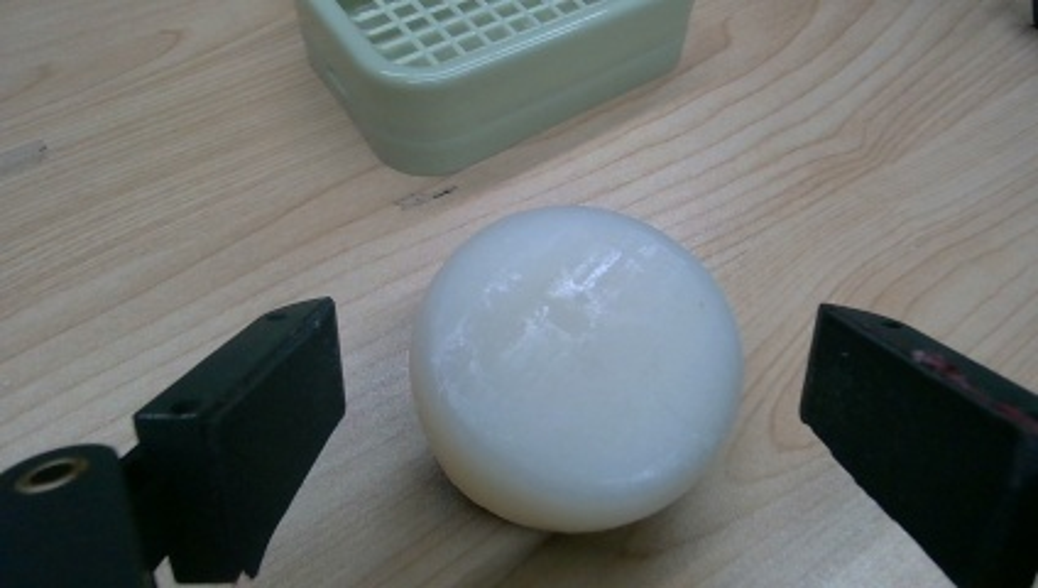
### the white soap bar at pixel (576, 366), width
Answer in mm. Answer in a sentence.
Side to side, the width of the white soap bar at pixel (576, 366) is about 63 mm.

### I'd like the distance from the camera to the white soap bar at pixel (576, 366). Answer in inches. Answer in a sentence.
From the lens, the white soap bar at pixel (576, 366) is about 3.8 in away.

